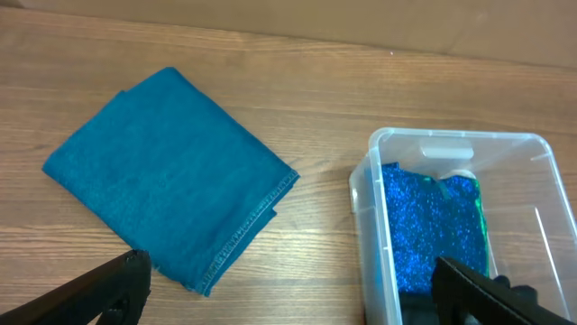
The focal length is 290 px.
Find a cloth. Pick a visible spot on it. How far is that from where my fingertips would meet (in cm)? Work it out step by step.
Where the fingertips would meet: at (287, 267), depth ~ 9.5 cm
Cloth: at (171, 199), depth ~ 39.4 cm
Forward = object depth - fingertip depth = 39.4 - 9.5 = 29.9 cm
Right of the fingertips ~ -16.0 cm
Down from the fingertips ~ 1.5 cm
Straight-line distance = sqrt(forward**2 + right**2 + down**2) = sqrt(29.9**2 + (-16.0)**2 + 1.5**2) = 33.9 cm
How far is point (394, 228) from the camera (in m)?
0.435
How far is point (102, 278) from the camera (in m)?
0.073
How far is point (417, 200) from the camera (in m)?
0.449
